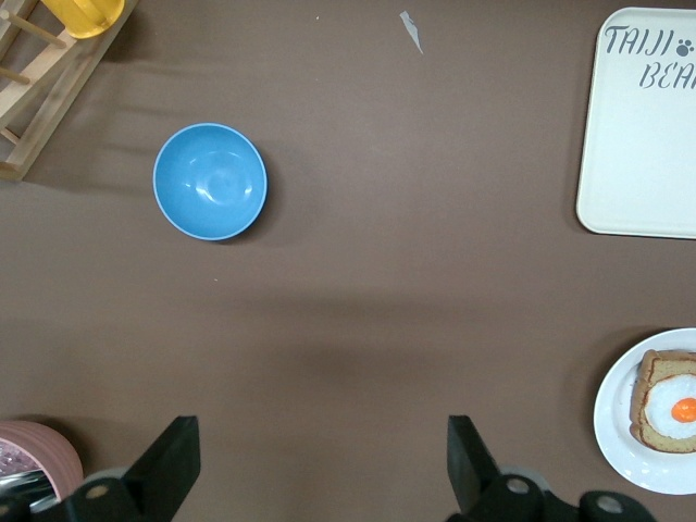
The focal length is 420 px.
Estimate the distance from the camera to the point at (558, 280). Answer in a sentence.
From the lens, the point at (558, 280) is about 540mm away.
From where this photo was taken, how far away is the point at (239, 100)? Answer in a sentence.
Measured from the camera, the point at (239, 100) is 523mm away.
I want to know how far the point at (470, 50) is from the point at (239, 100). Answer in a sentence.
The vector from the point at (470, 50) to the point at (239, 100) has a length of 290mm.
